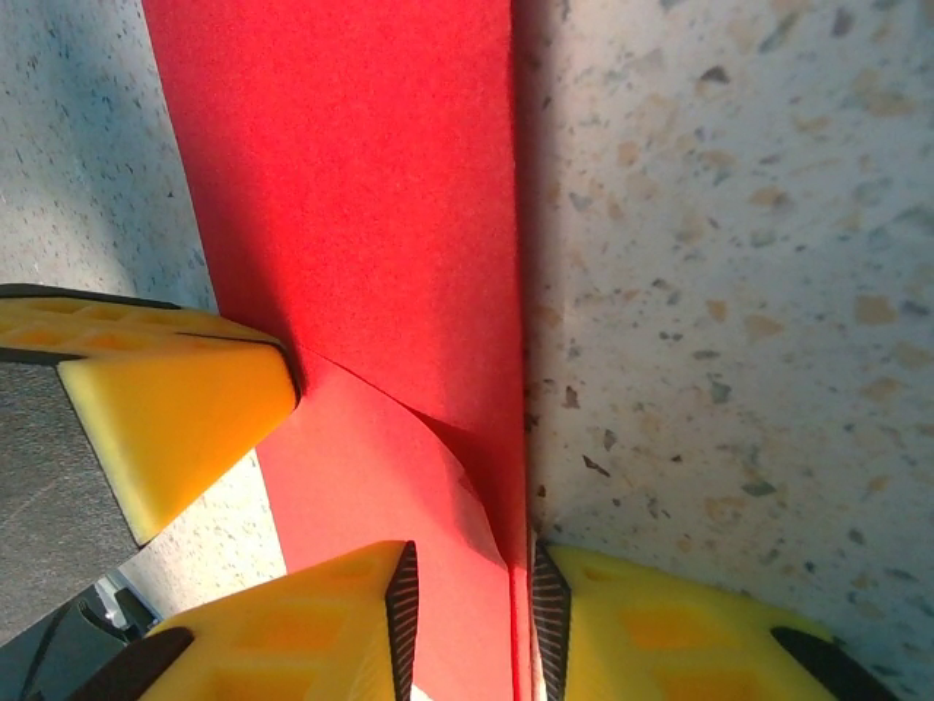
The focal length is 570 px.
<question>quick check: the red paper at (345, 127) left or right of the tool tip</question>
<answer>left</answer>
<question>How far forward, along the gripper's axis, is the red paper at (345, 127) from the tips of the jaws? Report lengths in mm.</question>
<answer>22 millimetres</answer>
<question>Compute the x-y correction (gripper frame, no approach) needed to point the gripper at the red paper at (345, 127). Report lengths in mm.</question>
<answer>left by 20 millimetres, then up by 65 millimetres</answer>
